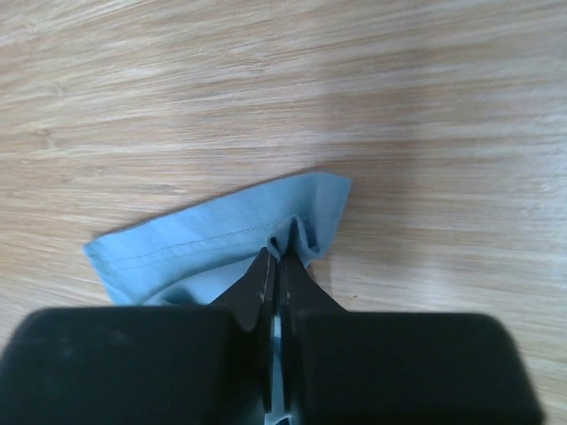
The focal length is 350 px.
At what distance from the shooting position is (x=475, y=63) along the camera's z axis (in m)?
0.10

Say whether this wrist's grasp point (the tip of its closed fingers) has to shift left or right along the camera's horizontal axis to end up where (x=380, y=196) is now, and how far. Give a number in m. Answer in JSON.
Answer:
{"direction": "right", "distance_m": 0.039}

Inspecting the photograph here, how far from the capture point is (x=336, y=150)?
13.0 centimetres

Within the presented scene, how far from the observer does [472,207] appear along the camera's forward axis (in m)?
0.12

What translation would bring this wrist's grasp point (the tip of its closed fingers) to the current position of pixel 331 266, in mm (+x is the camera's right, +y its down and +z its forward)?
(23, 6, 3)

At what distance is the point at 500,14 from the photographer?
9.4 centimetres

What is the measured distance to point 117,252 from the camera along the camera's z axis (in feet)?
0.70

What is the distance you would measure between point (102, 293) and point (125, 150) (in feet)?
0.41

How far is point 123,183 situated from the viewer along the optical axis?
189 millimetres

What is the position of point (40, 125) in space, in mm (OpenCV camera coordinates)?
(-143, -51, 200)

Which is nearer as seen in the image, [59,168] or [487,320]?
[487,320]

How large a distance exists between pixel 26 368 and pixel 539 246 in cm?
13.6

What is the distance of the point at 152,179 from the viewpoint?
178mm

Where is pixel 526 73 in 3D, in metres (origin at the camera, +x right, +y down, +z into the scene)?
(0.068, -0.039, 0.097)

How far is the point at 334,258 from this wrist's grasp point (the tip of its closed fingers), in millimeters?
24

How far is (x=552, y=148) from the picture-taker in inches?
4.00

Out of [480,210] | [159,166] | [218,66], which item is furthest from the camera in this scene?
[159,166]

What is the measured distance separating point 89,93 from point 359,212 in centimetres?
14.6

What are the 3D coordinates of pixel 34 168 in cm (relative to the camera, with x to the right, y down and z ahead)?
(-16.1, -2.8, 22.1)

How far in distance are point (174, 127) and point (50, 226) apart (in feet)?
0.49

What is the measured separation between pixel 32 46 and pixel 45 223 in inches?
4.75

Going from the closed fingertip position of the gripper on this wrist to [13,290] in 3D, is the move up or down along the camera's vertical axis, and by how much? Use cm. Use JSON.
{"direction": "down", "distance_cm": 5.4}

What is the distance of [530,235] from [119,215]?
0.20 meters

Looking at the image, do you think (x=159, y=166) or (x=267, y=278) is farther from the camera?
(x=159, y=166)

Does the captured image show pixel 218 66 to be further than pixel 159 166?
No

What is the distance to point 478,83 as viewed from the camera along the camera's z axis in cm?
10.3

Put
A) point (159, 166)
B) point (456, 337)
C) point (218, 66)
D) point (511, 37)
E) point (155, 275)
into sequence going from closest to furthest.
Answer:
1. point (456, 337)
2. point (511, 37)
3. point (218, 66)
4. point (159, 166)
5. point (155, 275)
